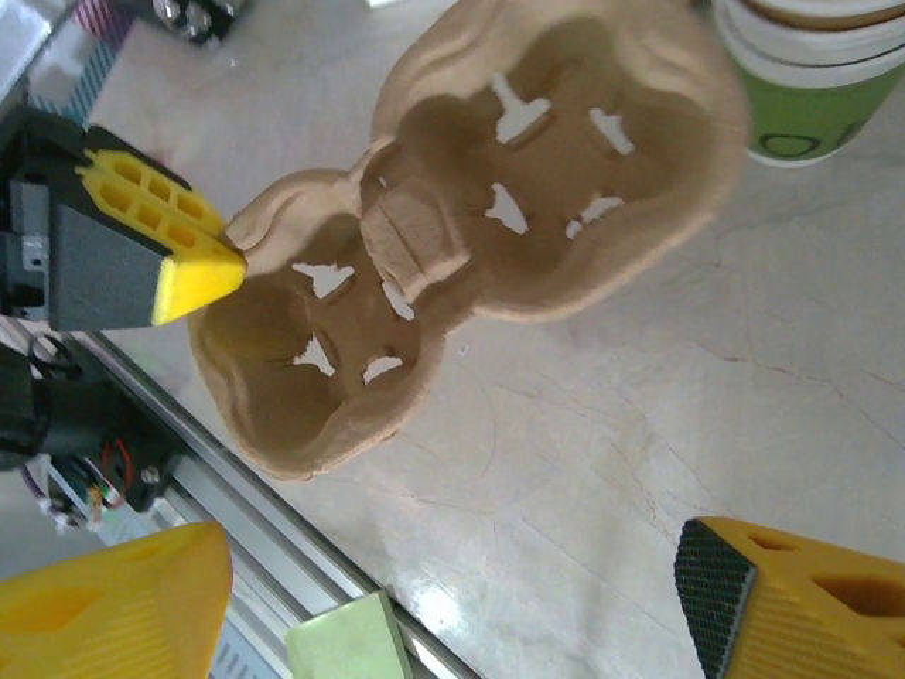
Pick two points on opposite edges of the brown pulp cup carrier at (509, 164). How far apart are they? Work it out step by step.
Physical span ≈ 20.8 cm
Opposite edges: (203, 374), (705, 30)
Span in the image = √((705 − 203)² + (374 − 30)²) = 609 px
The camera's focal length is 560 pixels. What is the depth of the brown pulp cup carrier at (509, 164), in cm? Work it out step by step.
Distance = focal length × physical span / span in the image = 560 × 20.8 / 609 = 19.1 cm
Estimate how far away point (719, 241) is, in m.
0.315
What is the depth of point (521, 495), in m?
0.339
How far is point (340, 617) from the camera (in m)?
0.361
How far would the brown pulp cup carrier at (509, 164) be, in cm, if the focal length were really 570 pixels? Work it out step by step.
Distance = focal length × physical span / span in the image = 570 × 20.8 / 609 = 19.5 cm
